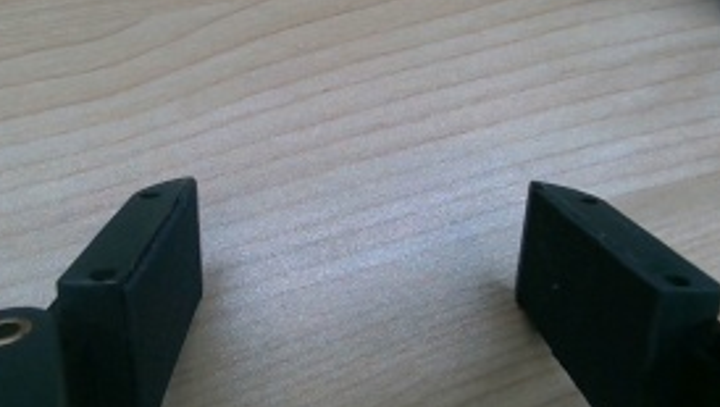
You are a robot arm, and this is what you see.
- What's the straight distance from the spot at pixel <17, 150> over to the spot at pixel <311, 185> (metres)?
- About 0.064 metres.
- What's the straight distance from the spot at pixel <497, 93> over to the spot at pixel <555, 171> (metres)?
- About 0.023 metres.
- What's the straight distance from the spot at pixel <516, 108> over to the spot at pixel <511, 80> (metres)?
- About 0.009 metres.
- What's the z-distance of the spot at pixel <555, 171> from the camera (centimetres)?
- About 12.6 centimetres.
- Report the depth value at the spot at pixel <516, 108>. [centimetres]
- About 13.4 centimetres.
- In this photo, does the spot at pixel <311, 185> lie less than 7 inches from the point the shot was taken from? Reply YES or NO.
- YES.
